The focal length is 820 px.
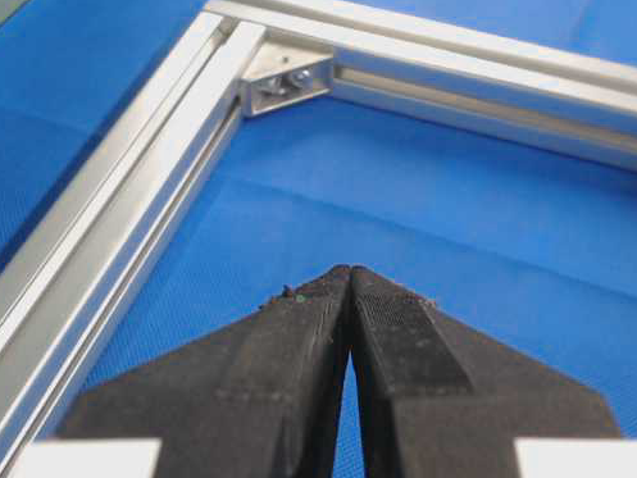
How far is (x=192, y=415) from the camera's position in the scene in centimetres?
7.4

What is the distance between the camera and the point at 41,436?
24.5 centimetres

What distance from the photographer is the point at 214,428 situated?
0.07 meters

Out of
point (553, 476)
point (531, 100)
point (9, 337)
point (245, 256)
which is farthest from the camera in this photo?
point (531, 100)

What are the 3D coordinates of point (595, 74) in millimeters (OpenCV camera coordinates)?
(109, -65, 321)

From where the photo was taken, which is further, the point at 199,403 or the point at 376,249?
the point at 376,249

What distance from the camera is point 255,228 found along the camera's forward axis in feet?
0.98

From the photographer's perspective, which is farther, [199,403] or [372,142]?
[372,142]

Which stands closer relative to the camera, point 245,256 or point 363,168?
point 245,256

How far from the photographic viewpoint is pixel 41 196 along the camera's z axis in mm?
307

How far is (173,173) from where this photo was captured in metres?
0.29

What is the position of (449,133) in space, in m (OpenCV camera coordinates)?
(0.054, -0.044, 0.338)

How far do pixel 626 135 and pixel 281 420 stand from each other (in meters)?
0.29

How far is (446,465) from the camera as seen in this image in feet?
0.22

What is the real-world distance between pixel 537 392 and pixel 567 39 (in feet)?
1.11

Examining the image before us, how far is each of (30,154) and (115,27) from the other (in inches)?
3.42

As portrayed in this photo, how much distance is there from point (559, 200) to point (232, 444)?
0.27 m

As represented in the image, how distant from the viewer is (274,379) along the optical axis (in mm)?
84

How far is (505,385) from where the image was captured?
0.262 ft

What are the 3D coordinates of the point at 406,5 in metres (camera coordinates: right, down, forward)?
(0.043, -0.113, 0.397)

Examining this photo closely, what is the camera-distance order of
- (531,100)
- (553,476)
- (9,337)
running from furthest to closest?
(531,100) > (9,337) > (553,476)

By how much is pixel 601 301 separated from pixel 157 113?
178 millimetres

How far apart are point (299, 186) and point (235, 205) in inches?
1.03
